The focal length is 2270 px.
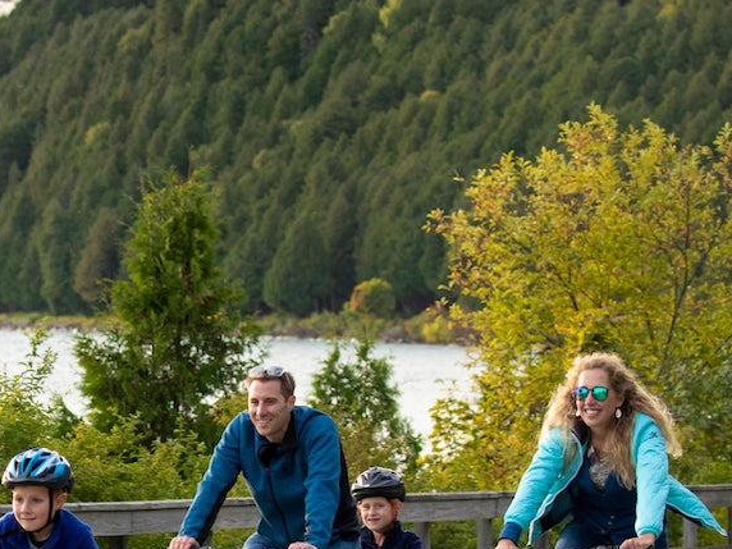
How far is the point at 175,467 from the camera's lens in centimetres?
2030

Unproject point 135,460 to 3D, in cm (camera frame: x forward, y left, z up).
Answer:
(2259, 231, -186)

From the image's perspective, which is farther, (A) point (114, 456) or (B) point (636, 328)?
(B) point (636, 328)

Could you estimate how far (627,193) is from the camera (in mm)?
62235

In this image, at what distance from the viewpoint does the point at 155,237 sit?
31.9 m

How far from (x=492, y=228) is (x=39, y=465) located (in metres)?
55.4

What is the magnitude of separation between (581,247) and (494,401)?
495 cm

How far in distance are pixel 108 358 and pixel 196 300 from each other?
1.49 metres

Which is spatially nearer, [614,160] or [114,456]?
[114,456]

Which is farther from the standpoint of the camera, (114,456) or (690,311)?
(690,311)

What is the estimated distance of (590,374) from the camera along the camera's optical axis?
10.4m

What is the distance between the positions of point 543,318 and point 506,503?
41.3 meters

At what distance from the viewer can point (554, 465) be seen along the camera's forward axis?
10.4m

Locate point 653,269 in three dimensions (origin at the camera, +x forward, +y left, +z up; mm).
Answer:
(62082, -7673, 109)

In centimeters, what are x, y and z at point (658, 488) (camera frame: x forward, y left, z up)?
(1018, -129, -95)

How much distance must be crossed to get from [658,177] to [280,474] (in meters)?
54.6

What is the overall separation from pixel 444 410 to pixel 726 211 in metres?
12.7

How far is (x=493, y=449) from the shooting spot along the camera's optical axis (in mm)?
53665

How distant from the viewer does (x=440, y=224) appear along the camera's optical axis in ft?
223

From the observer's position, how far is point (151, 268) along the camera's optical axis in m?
31.8

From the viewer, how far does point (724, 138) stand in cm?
6217
